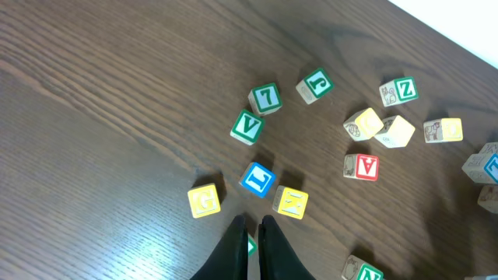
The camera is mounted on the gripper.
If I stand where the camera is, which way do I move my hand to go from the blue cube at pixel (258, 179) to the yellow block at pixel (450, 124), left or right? Right.
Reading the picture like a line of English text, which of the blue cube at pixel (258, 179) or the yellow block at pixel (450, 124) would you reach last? The yellow block.
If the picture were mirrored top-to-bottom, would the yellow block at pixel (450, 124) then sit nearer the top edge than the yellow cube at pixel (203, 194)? No.
